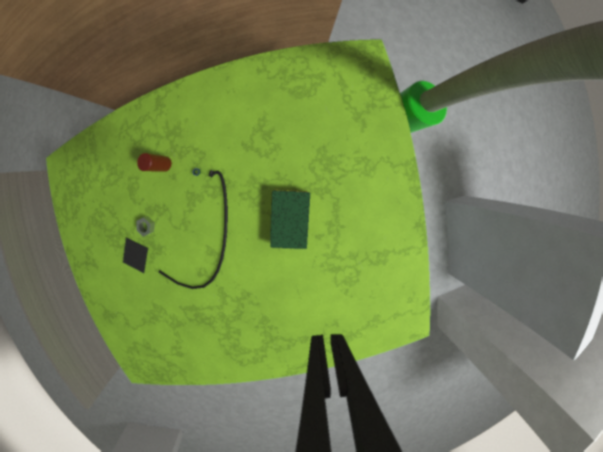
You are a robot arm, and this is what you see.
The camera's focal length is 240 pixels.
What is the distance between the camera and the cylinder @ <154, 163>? 32.0 centimetres
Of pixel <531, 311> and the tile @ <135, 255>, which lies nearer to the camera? The tile @ <135, 255>
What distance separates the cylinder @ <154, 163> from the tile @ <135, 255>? 20.9 centimetres
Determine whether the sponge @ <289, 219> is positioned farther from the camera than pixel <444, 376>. No
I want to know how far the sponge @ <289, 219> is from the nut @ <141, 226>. 28.6 centimetres
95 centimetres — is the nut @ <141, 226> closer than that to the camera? Yes
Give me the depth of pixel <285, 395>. 159.8 centimetres
